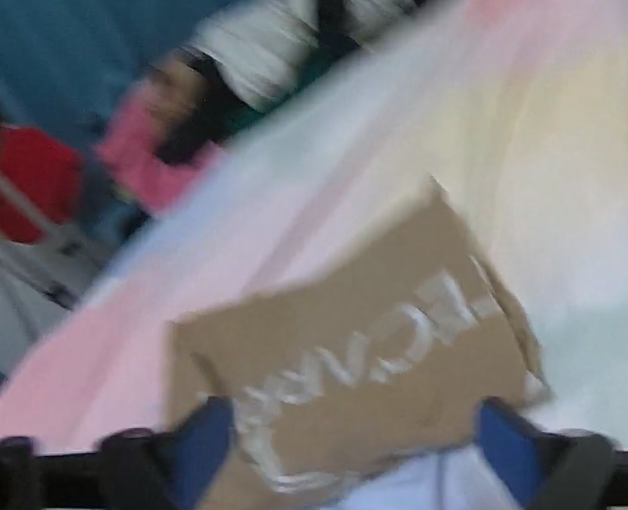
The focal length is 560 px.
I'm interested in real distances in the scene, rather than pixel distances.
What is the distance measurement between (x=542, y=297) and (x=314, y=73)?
984 millimetres

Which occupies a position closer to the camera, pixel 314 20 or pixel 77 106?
pixel 314 20

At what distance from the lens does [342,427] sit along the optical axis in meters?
0.349

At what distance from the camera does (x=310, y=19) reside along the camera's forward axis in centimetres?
123.3

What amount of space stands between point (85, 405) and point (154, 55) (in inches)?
50.96

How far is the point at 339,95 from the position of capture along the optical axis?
2.474 feet

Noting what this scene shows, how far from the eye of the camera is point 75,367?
67.5 centimetres

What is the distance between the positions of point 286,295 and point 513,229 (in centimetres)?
19.3

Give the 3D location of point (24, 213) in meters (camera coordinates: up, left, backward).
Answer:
(0.116, 0.776, -1.367)

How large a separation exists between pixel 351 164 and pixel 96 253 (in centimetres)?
112.6

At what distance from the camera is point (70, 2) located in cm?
144.3

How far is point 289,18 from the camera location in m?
1.203

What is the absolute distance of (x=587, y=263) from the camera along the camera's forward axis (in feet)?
1.226

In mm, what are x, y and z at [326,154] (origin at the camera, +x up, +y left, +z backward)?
(119, -14, -666)

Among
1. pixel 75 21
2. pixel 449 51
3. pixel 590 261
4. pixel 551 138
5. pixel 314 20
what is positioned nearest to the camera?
pixel 590 261

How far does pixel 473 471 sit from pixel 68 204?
1.361 m

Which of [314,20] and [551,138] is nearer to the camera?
[551,138]

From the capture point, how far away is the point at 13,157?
130.5 centimetres

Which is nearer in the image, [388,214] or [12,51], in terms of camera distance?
[388,214]

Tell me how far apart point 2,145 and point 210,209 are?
2.978ft

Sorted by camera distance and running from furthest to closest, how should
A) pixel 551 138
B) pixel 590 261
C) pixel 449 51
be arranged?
pixel 449 51 > pixel 551 138 > pixel 590 261

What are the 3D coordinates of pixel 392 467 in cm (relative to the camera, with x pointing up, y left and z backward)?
(-14.4, -5.2, -36.2)

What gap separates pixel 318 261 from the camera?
0.550 metres
